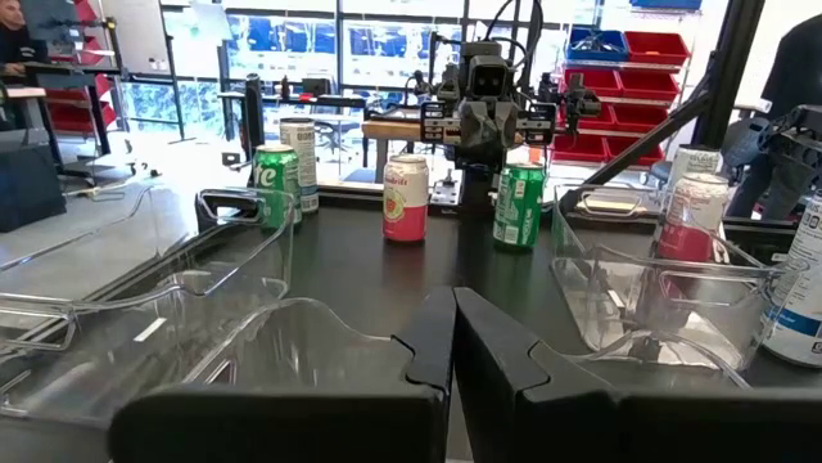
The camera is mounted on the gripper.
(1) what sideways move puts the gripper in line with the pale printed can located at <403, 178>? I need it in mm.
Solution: 25 millimetres to the left, approximately.
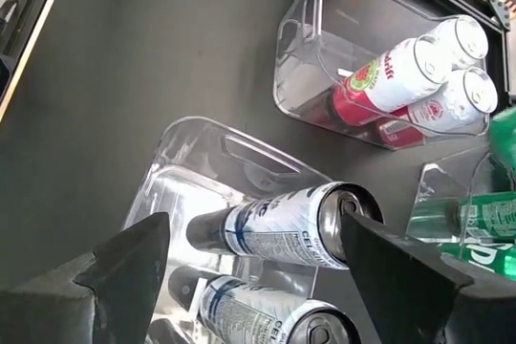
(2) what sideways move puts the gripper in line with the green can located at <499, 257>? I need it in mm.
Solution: 282 millimetres to the right, approximately.
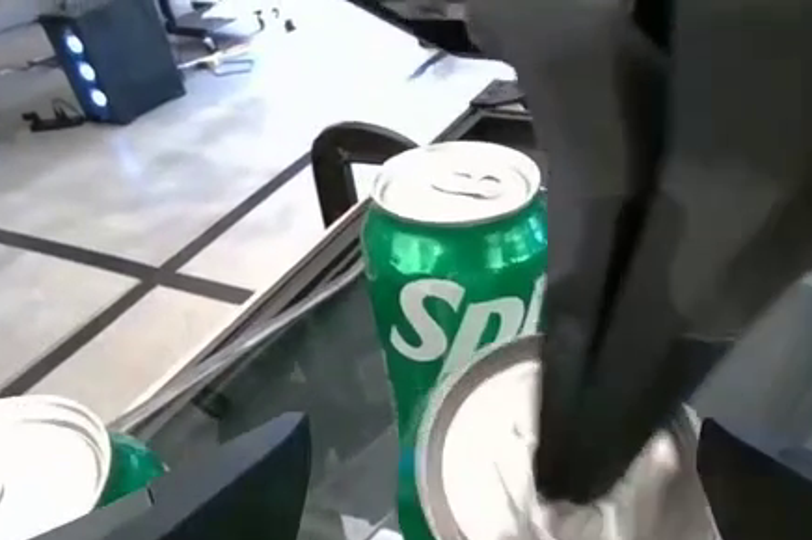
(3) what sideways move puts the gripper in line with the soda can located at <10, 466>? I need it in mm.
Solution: 97 millimetres to the left, approximately.
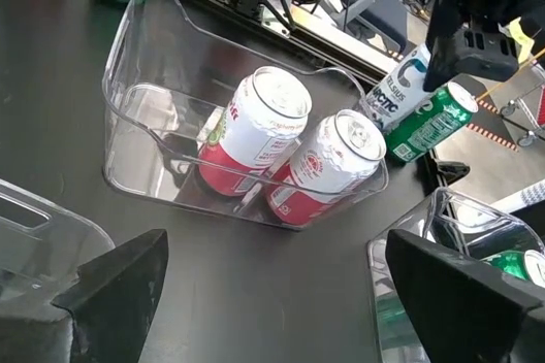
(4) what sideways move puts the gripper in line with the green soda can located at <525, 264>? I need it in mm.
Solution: 239 millimetres to the right, approximately.
